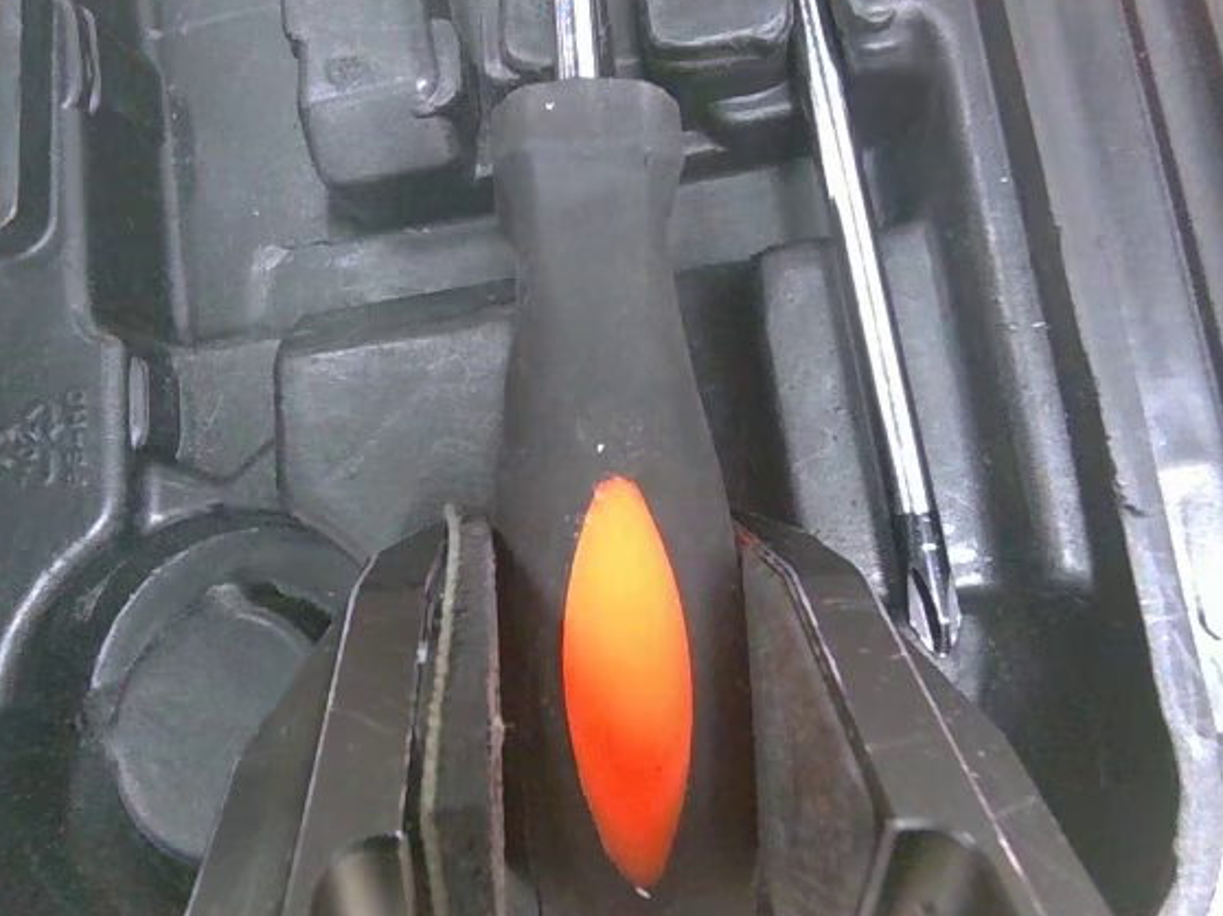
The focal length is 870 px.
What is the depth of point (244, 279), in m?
0.136
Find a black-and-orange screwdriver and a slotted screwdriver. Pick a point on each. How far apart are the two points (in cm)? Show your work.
Black-and-orange screwdriver: pixel (623, 662), depth ≈ 7.6 cm
Slotted screwdriver: pixel (930, 592), depth ≈ 9.6 cm
Difference across the image ≈ 3.6 cm
Depth difference = 9.6 - 7.6 = 2.0 cm
Distance = √(difference across the image² + depth difference²) = √(3.6² + 2.0²) = 4.1 cm
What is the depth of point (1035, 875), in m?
0.054
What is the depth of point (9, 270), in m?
0.122
